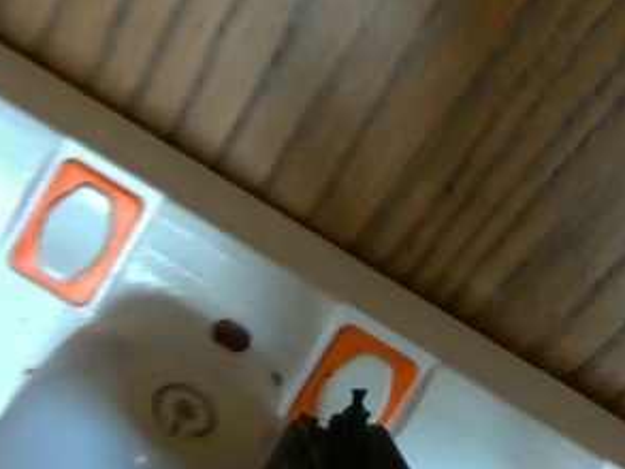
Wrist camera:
Please report the distance between the lens and the spot at pixel [143, 207].
A) 0.116m
B) 0.239m

A

What's the distance to the spot at pixel [455, 131] from the camera position?
A) 0.120m
B) 0.047m
C) 0.075m

A

dist the spot at pixel [295, 286] to the spot at pixel [506, 444]?
A) 0.107m
B) 0.070m
C) 0.046m
D) 0.030m

C

